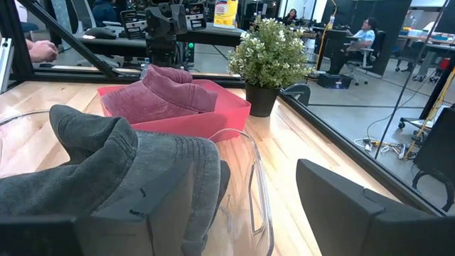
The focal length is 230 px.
[request] Check the wrist cam and decide if the hand goes up or down to aim at the grey hat near <121, 171>. Answer in a sentence.
[reply] The gripper, to aim squarely at the grey hat near <121, 171>, must move in the image down.
[request] State the lateral offset of the grey hat near <121, 171> with respect to the gripper tips. Measure in cm. Answer in a sentence.
[reply] The lateral shift required before the jaws line up with the grey hat near <121, 171> is 9.3 cm to the left.
[request] How far ahead of the fingertips, along the approach axis, is the grey hat near <121, 171>? Measure in cm. Answer in a sentence.
[reply] The along-axis distance from the fingertips to the grey hat near <121, 171> works out to 6.2 cm.
